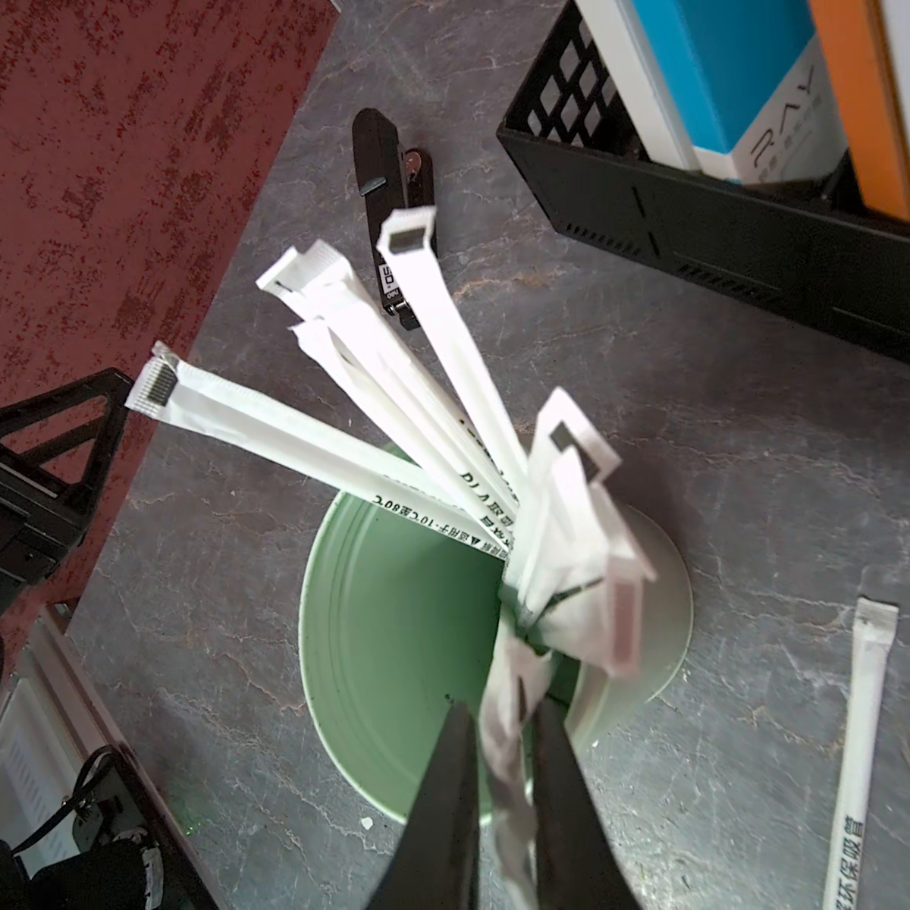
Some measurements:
Operator: Side offset from my fingertips to the mint-green cup near 398,598 (millimeters)?
Robot: Close to 45 mm left.
Operator: 38 mm forward along the gripper axis — would that still leave it short of the mint-green cup near 398,598? (yes/no)
Robot: Yes.
